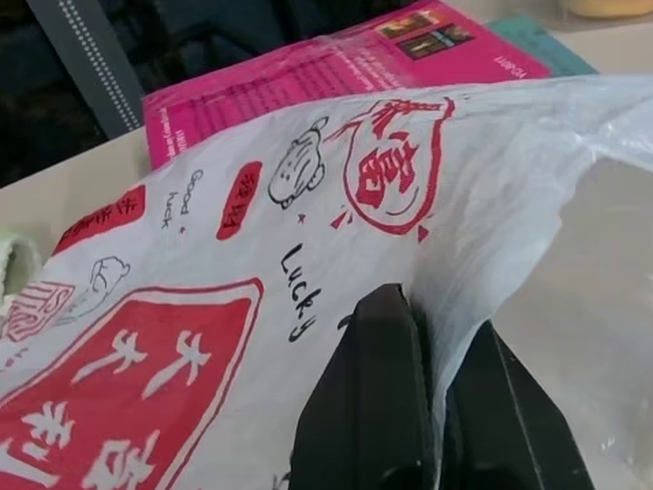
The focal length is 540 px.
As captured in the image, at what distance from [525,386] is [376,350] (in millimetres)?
19

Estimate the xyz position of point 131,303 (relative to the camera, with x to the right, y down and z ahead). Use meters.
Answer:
(-0.070, 0.021, 0.198)

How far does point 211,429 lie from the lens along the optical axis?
0.14 metres

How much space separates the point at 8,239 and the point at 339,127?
0.30 m

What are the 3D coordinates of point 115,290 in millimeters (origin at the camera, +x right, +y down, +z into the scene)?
(-81, 17, 211)

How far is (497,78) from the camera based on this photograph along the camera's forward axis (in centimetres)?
33.4

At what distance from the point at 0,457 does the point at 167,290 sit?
69 mm

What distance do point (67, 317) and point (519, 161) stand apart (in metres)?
0.19

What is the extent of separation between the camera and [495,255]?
0.235 feet

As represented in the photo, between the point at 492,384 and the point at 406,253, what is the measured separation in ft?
0.16

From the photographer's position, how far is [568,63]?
0.38m

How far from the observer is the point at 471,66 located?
1.155ft

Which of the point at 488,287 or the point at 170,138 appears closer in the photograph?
the point at 488,287

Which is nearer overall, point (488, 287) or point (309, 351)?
point (488, 287)

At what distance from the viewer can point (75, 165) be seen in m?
0.49

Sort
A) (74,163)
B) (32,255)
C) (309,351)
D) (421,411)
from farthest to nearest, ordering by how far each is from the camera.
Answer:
(74,163)
(32,255)
(309,351)
(421,411)

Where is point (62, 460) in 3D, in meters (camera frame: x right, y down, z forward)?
(-0.076, 0.062, 0.156)

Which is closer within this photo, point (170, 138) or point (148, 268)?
point (148, 268)

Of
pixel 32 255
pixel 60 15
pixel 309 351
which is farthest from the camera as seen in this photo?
pixel 60 15

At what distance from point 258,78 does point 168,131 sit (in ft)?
0.26

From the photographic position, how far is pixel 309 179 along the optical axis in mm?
162

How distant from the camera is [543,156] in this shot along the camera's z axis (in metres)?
0.09

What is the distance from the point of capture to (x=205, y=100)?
0.41 metres
